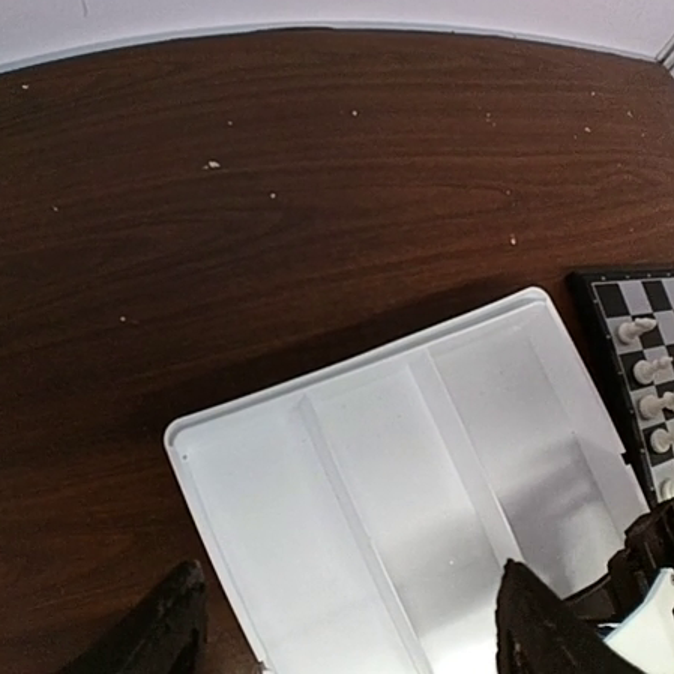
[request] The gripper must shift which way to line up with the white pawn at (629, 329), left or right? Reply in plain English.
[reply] The white pawn at (629, 329)? right.
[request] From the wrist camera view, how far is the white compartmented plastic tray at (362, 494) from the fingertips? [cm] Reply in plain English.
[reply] About 21.0 cm from the white compartmented plastic tray at (362, 494).
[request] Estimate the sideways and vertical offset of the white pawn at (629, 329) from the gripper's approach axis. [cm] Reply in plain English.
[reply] Aligning the claw with the white pawn at (629, 329) in gripper coordinates takes 22.6 cm to the right and 6.7 cm down.
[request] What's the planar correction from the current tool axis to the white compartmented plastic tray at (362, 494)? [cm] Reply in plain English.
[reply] Aligning the claw with the white compartmented plastic tray at (362, 494) in the gripper's own frame takes 0.5 cm to the right and 12.8 cm down.
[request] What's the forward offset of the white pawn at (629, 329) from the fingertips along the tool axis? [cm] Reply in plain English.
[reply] Looks like 27.8 cm.
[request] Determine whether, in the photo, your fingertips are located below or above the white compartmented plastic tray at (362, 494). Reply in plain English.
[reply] In the photo, the fingertips are below the white compartmented plastic tray at (362, 494).
